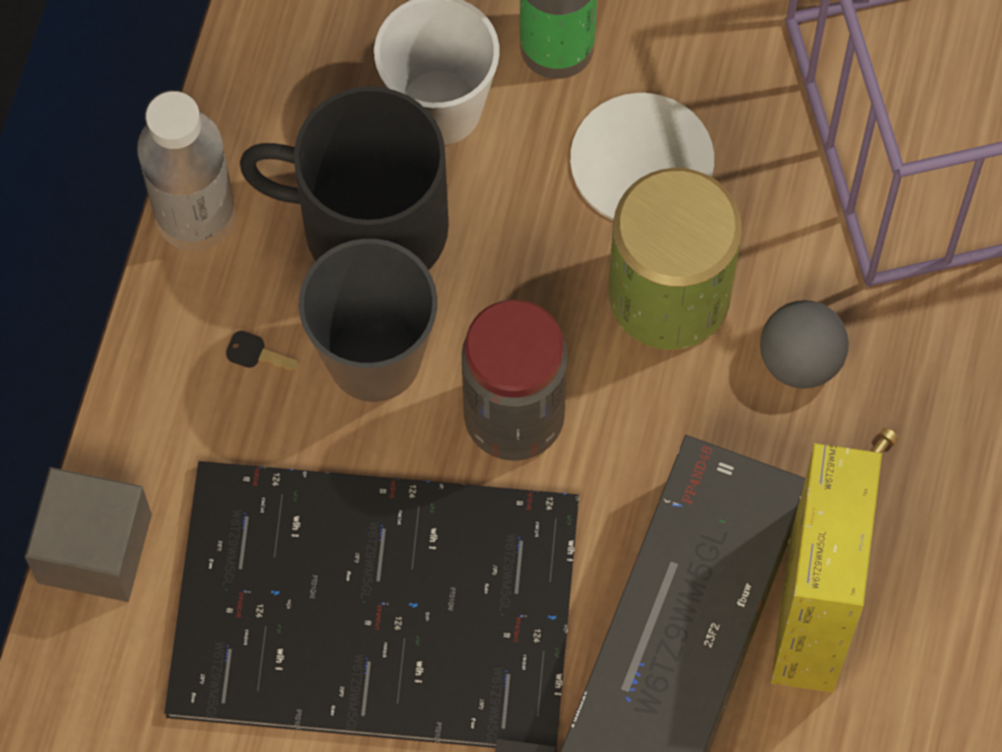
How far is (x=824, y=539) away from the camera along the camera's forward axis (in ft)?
5.702

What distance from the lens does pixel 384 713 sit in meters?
1.878

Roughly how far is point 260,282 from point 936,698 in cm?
47.5

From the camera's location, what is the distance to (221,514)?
192.0cm

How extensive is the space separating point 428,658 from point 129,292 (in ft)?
0.971

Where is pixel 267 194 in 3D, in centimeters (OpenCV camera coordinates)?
(-14.1, -10.9, 197.1)

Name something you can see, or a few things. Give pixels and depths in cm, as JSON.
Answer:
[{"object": "cup", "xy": [369, 316], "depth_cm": 196.9}, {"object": "box", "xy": [826, 567], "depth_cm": 173.2}]

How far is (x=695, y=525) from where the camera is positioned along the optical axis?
1851 mm

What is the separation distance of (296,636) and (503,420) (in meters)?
0.175

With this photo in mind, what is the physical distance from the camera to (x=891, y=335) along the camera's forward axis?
196.9cm

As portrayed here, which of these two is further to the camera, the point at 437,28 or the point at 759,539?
the point at 437,28

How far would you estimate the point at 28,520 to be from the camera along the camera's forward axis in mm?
2605

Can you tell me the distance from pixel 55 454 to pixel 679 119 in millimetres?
799

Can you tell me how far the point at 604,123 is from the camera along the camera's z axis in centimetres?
201.5

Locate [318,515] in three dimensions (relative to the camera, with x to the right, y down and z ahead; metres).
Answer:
(-0.107, 0.082, 1.920)

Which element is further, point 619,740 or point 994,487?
point 994,487

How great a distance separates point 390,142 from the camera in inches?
77.91
